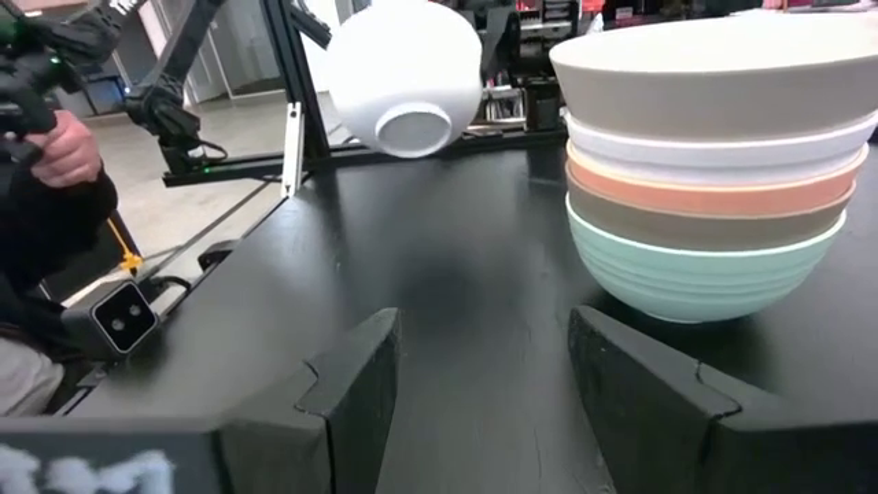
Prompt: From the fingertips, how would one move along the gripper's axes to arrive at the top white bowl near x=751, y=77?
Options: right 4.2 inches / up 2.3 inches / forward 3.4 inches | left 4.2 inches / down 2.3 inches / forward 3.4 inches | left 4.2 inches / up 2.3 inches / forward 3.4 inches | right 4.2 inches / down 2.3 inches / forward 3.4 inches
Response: right 4.2 inches / up 2.3 inches / forward 3.4 inches

